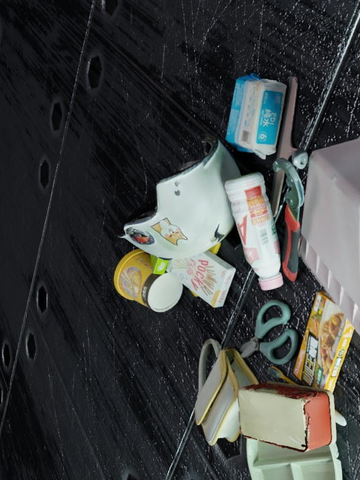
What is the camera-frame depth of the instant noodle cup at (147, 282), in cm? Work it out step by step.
Opposite edges: (119, 261), (174, 307)
Actual span parallel to the image plane ≈ 15.5 cm
Span in the image = √((174 - 119)² + (307 - 261)²) = 72 px
Focal length ≈ 610 px
Depth = focal length × actual span / span in the image = 610 × 15.5 / 72 = 131.3 cm
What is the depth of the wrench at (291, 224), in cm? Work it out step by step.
Opposite edges: (284, 158), (295, 280)
Actual span parallel to the image plane ≈ 18.8 cm
Span in the image = √((295 - 284)² + (280 - 158)²) = 122 px
Depth = focal length × actual span / span in the image = 610 × 18.8 / 122 = 94.0 cm
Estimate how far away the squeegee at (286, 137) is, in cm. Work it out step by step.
Opposite edges: (297, 77), (273, 217)
Actual span parallel to the image plane ≈ 22.0 cm
Span in the image = √((297 - 273)² + (217 - 77)²) = 142 px
Depth = focal length × actual span / span in the image = 610 × 22.0 / 142 = 94.5 cm
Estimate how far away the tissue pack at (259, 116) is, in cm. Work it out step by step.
Opposite edges: (254, 73), (240, 151)
Actual span parallel to the image plane ≈ 13.9 cm
Span in the image = √((254 - 240)² + (151 - 73)²) = 79 px
Depth = focal length × actual span / span in the image = 610 × 13.9 / 79 = 107.3 cm
